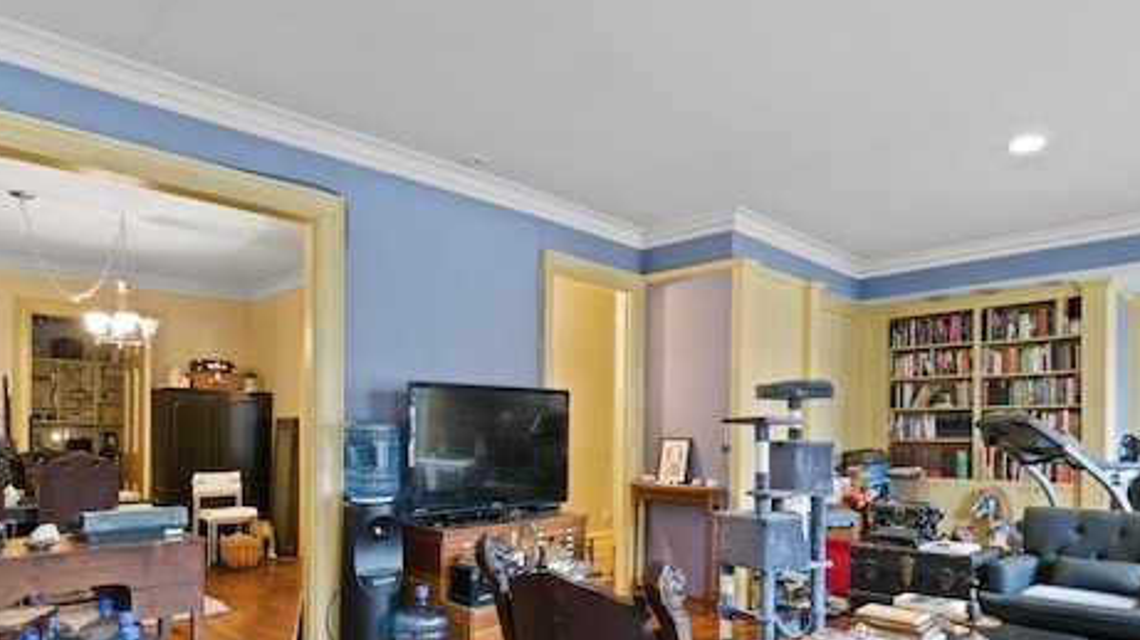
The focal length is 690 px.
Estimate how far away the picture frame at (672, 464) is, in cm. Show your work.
Edge pixels: (674, 437), (674, 485)
True size ≈ 33.7 cm
Apparent size = 485 - 437 = 48 px
Distance = focal length * true size / apparent size = 690 * 33.7 / 48 = 484.4 cm
